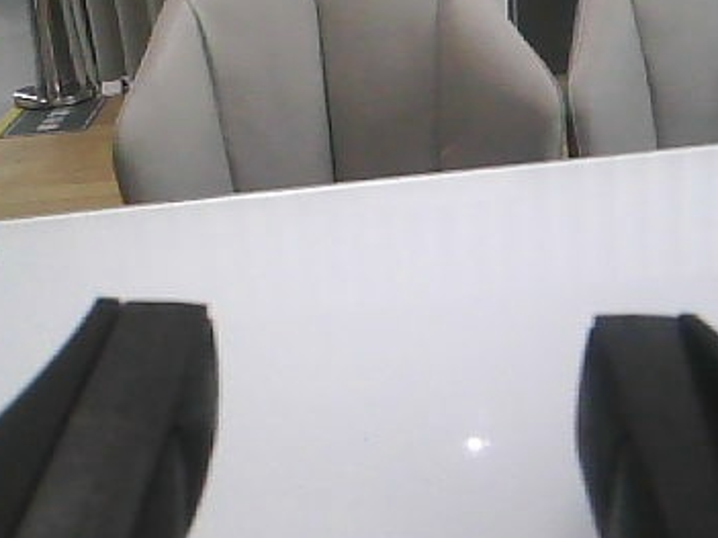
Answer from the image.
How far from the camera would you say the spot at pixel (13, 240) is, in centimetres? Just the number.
83.2

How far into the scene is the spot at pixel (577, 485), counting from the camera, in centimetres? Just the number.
50.5

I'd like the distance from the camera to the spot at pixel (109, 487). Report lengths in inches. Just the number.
3.4

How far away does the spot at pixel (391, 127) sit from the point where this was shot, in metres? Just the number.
1.155

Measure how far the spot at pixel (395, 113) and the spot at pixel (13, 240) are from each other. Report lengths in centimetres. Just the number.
47.8

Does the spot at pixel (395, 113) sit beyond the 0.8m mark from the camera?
Yep

